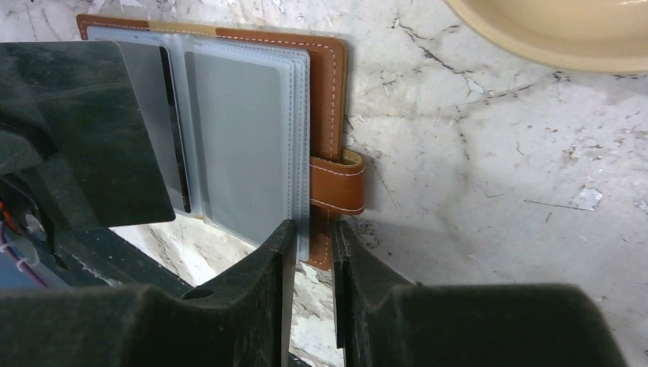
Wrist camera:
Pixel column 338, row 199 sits 13.5cm from the camera.
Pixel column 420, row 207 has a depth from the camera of 13.2cm.
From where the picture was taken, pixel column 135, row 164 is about 15.1cm away.
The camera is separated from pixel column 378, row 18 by 11.3cm.
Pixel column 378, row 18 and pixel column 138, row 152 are 11.2cm apart.
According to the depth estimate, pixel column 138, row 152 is 14.8cm from the camera.
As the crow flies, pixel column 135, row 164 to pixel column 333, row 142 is 8.9cm.
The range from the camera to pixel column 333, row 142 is 13.2cm.
